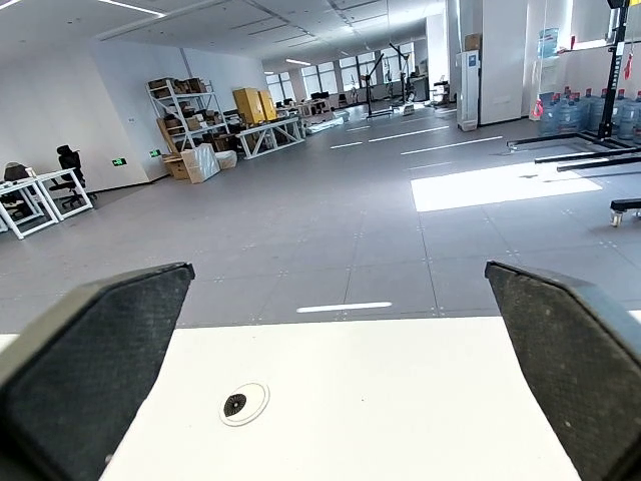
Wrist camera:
In this image, the depth of pixel (x=570, y=304) is roughly 6 centimetres.
Between pixel (x=411, y=334) and pixel (x=382, y=390), the one that comes first in depth is pixel (x=382, y=390).
Seen from the camera, pixel (x=409, y=419) lies at a depth of 32 centimetres.
